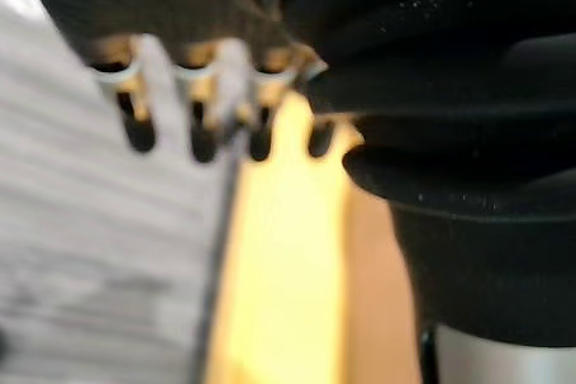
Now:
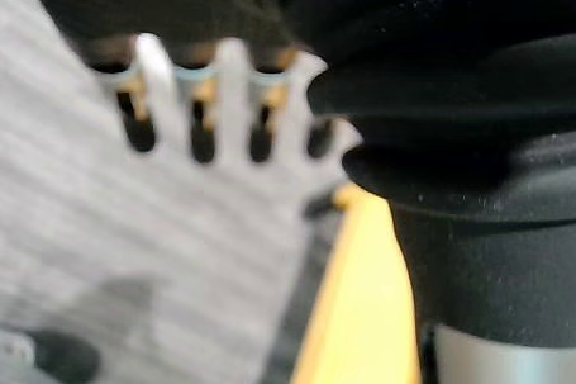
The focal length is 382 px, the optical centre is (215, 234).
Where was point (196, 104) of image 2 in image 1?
on the gripper
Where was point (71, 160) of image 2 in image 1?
out of view
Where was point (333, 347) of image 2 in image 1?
[252, 260]
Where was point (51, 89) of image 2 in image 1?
out of view
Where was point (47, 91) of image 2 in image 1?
out of view
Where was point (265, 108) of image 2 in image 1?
on the gripper
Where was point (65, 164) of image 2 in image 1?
out of view
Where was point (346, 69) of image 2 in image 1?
on the gripper
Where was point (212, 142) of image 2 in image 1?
on the gripper
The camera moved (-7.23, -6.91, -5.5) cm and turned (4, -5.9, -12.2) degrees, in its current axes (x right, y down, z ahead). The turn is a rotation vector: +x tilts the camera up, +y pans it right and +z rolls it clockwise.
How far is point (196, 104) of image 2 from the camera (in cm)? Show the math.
In image 1: it moves with the camera, so can't triangulate
Depth by eye ≈ 15.9 cm
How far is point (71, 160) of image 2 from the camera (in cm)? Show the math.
In image 1: out of view, so can't triangulate
Depth by eye ≈ 57.8 cm
